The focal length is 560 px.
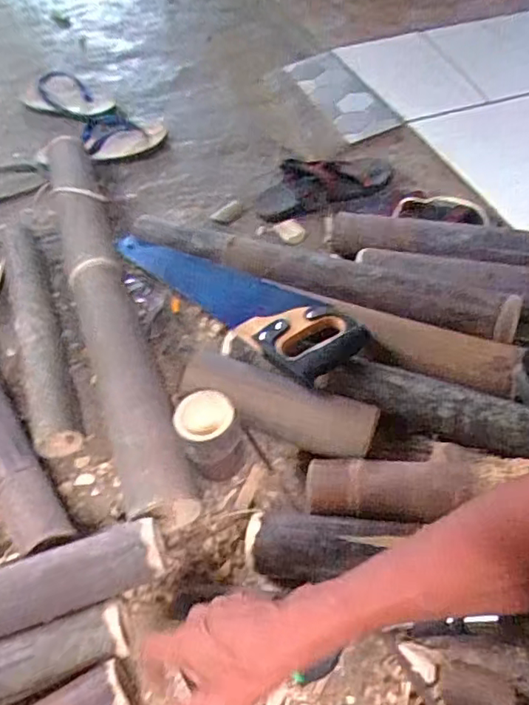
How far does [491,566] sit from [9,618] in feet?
1.480

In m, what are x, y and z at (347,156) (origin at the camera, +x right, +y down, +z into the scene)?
(0.163, -0.385, 1.107)

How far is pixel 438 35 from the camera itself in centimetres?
132.4

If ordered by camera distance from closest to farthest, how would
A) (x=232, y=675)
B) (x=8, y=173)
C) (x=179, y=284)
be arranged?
(x=232, y=675), (x=179, y=284), (x=8, y=173)

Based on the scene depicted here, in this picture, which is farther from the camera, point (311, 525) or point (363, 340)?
point (363, 340)

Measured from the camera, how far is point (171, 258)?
870mm

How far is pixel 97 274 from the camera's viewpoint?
0.828 meters

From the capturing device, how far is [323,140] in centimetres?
116.1

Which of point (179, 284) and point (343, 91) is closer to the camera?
point (179, 284)

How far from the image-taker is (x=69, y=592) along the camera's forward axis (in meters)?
0.559

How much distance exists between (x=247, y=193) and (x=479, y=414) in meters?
0.593

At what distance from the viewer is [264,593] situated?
0.601 metres

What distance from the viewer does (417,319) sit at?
73.7 cm

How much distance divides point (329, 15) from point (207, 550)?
4.658 feet

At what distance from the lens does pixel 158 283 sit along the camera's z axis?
35.05 inches

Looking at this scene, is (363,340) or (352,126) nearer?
(363,340)

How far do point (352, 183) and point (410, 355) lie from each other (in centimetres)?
44.9

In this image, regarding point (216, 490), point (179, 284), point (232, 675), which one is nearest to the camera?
point (232, 675)

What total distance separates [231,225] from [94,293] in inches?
13.59

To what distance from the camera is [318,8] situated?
1.571 meters

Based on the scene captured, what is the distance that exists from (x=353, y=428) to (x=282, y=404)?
8.9 cm

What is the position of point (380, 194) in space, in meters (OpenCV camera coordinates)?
(0.210, -0.285, 1.020)

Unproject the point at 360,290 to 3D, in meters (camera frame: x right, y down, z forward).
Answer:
(0.134, -0.086, 0.787)
